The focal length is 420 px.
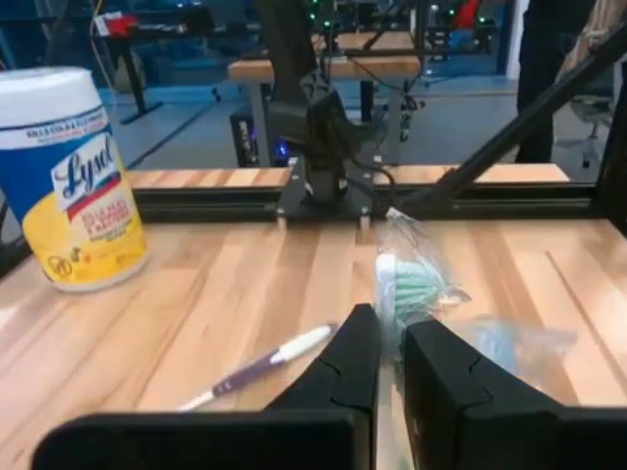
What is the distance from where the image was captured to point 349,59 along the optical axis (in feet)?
5.306

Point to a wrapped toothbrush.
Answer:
(406, 280)

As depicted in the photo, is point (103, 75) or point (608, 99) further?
point (103, 75)

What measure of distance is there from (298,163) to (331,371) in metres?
0.631

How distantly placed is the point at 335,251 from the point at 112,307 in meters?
0.242

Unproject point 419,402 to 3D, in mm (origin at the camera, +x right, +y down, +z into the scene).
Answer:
(19, 31, 75)

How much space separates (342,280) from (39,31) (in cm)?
541.0

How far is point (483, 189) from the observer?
21.81 inches

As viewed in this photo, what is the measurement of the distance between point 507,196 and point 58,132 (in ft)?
1.686

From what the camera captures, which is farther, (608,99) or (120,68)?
(120,68)

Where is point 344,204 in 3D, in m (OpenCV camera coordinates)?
(0.040, -0.039, 0.543)

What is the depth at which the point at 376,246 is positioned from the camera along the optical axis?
19.73 inches

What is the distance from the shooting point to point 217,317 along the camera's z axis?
0.417 metres

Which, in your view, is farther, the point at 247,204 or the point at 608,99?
the point at 608,99

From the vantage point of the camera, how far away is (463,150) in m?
2.835

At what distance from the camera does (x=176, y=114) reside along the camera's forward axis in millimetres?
4270

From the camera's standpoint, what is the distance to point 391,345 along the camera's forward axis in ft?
0.300

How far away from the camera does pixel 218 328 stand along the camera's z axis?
1.325 ft
